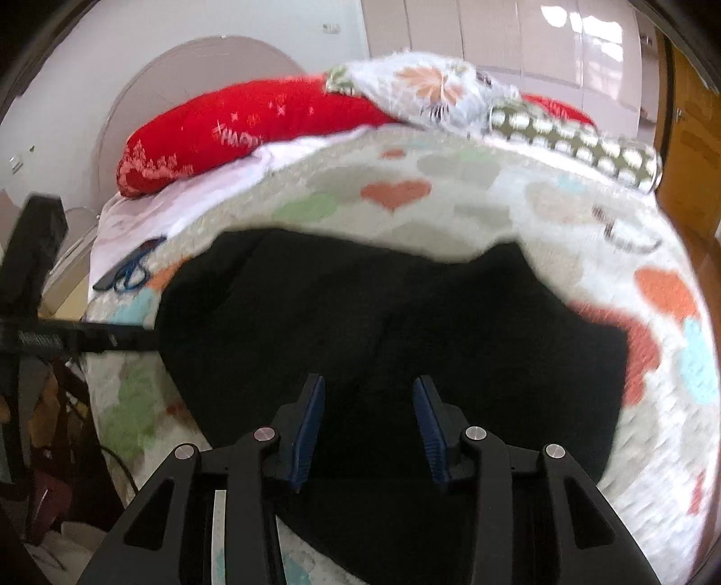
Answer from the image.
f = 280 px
### Looking at this photo, what's the depth of point x=395, y=281? Report lengths in cm.
19.0 cm, roughly.

### I want to know how far point x=502, y=235 is from point x=293, y=387. Report lengths in cm.
About 22.9 cm.

### Taking depth into account, what's the distance between point x=395, y=281 and point x=459, y=84? Report lengths in cm.
69.6 cm

### Please tell me the depth of point x=197, y=276 as seen from the camera. Report lengths in cm.
Roughly 20.9 cm.

### What distance is point x=293, y=387 from the camera at? Report lengths in cm.
Point x=293, y=387 sits about 15.2 cm away.

### Estimate, in the real 3D scene, the distance from point x=248, y=344 to point x=197, y=276. Report lengths in cm.
About 9.2 cm.

### Determine whether point x=459, y=84 is positioned at a distance of less than 100 cm from the camera.
Yep.

